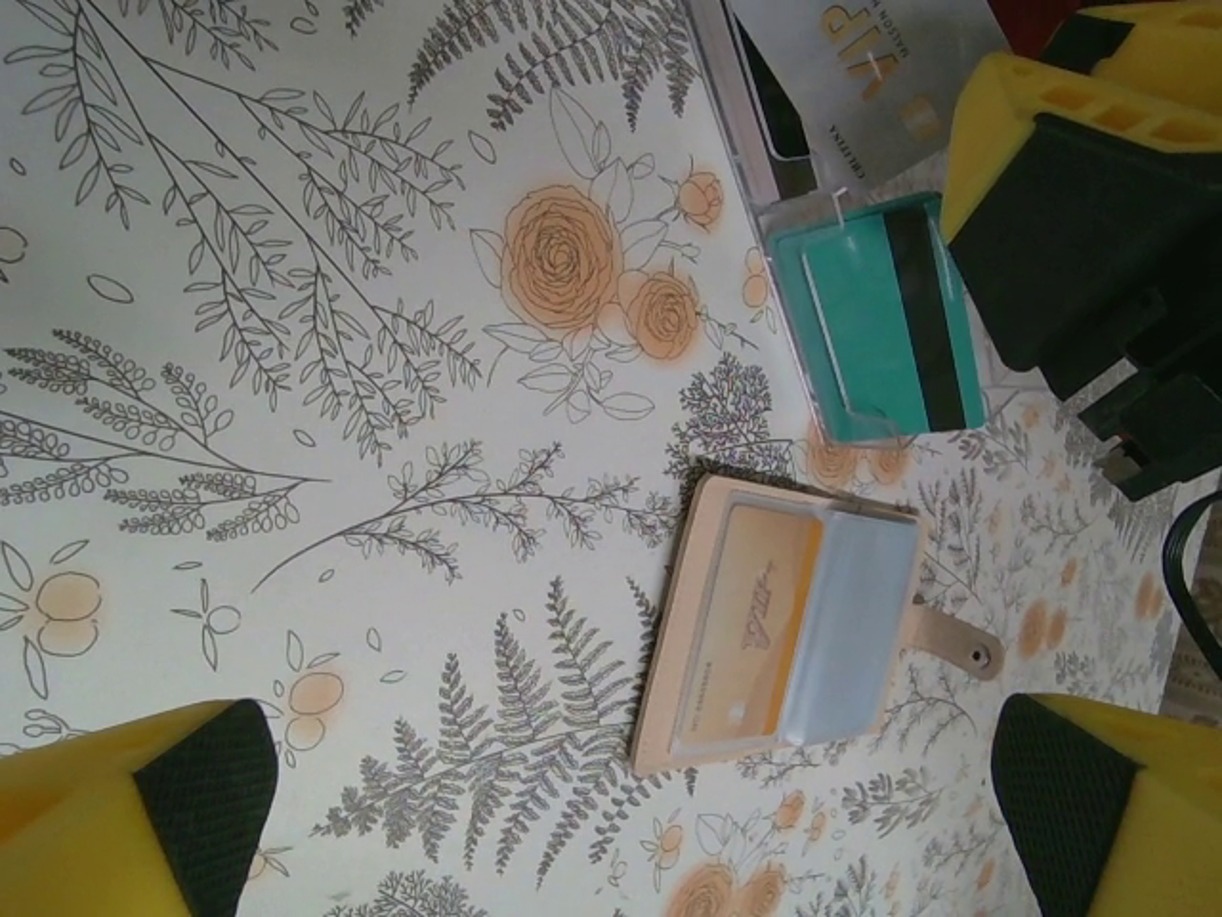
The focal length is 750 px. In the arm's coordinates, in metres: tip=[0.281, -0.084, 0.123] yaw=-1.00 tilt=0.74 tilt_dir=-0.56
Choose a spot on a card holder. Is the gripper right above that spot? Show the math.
Card holder: pixel (711, 574)
Where the gripper would land: (332, 549)
Error right in the picture ≈ 0.122 m
Error up in the picture ≈ -0.030 m
Picture right, in the arm's axes = (cos(yaw), sin(yaw)) = (cos(-1.00), sin(-1.00)) = (0.540, -0.841)
Picture up, in the arm's axes = (-sin(yaw), cos(yaw)) = (0.841, 0.540)
Move = error right × picture right + error up × picture up = 0.122 × (0.540, -0.841) + (-0.030) × (0.841, 0.540) = (0.041, -0.119) m
Goal = tip + move = (0.281, -0.084) + (0.041, -0.119) = (0.322, -0.203) m
Distance to move = √(0.041² + (-0.119)²) = 0.126 m
Lined up (within 0.02 m)? 0.126 ≥ 0.02, so no
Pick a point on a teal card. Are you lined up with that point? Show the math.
Teal card: pixel (888, 316)
Where the gripper would land: (332, 549)
Error right in the picture ≈ 0.176 m
Error up in the picture ≈ 0.056 m
Picture right, in the arm's axes = (cos(yaw), sin(yaw)) = (cos(-1.00), sin(-1.00)) = (0.540, -0.841)
Picture up, in the arm's axes = (-sin(yaw), cos(yaw)) = (0.841, 0.540)
Move = error right × picture right + error up × picture up = 0.176 × (0.540, -0.841) + 0.056 × (0.841, 0.540) = (0.142, -0.118) m
Goal = tip + move = (0.281, -0.084) + (0.142, -0.118) = (0.423, -0.202) m
Distance to move = √(0.142² + (-0.118)²) = 0.185 m
Lined up (within 0.02 m)? 0.185 ≥ 0.02, so no
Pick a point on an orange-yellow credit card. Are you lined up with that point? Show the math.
Orange-yellow credit card: pixel (755, 621)
Where the gripper would land: (332, 549)
Error right in the picture ≈ 0.145 m
Error up in the picture ≈ -0.053 m
Picture right, in the arm's axes = (cos(yaw), sin(yaw)) = (cos(-1.00), sin(-1.00)) = (0.540, -0.841)
Picture up, in the arm's axes = (-sin(yaw), cos(yaw)) = (0.841, 0.540)
Move = error right × picture right + error up × picture up = 0.145 × (0.540, -0.841) + (-0.053) × (0.841, 0.540) = (0.034, -0.151) m
Goal = tip + move = (0.281, -0.084) + (0.034, -0.151) = (0.315, -0.235) m
Distance to move = √(0.034² + (-0.151)²) = 0.155 m
Lined up (within 0.02 m)? 0.155 ≥ 0.02, so no
